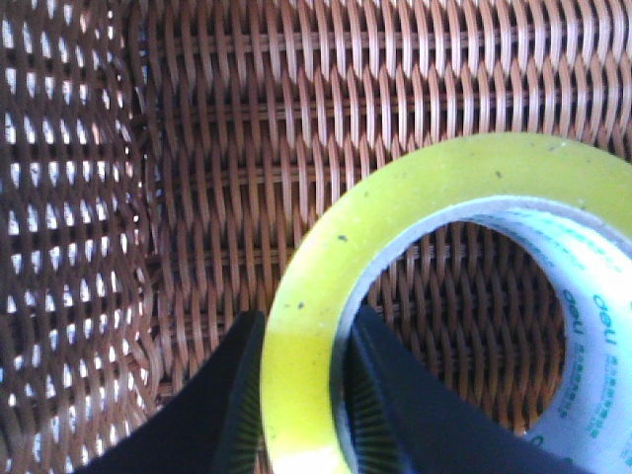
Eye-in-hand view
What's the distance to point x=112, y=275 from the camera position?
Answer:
around 153 millimetres
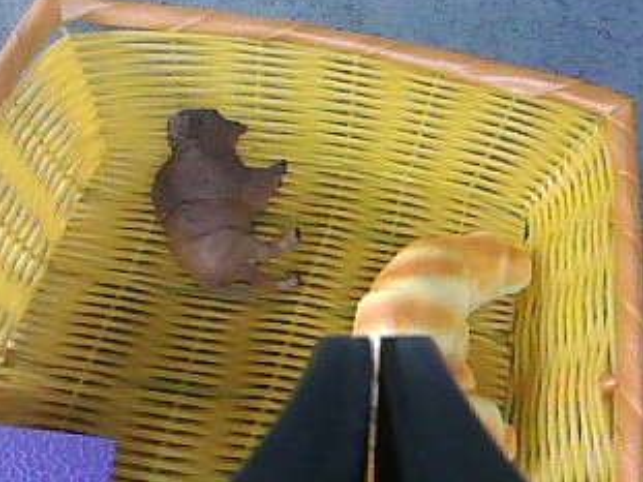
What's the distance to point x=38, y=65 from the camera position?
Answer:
around 460 millimetres
